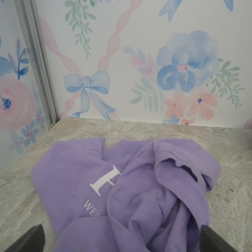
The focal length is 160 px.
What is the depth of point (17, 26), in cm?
38.6
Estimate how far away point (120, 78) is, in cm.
45.3
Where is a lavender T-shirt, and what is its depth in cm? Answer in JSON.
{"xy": [68, 174], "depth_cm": 25.3}
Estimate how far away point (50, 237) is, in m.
0.21
